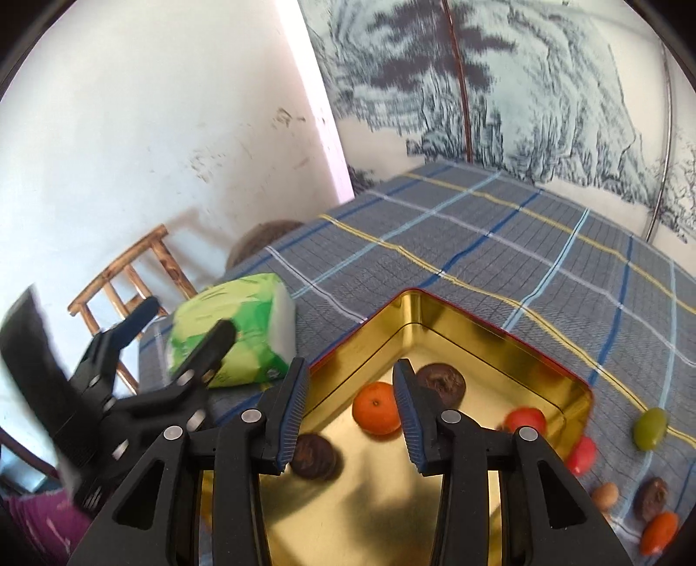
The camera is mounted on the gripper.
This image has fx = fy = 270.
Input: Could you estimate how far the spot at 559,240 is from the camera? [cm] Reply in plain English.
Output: The distance from the camera to the spot at 559,240 comes out to 28.9 cm.
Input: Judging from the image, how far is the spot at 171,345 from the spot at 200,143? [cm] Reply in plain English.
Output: The distance separating the spot at 171,345 and the spot at 200,143 is roughly 72.8 cm.
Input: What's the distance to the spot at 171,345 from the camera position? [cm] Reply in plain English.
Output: The spot at 171,345 sits 23.7 cm from the camera.
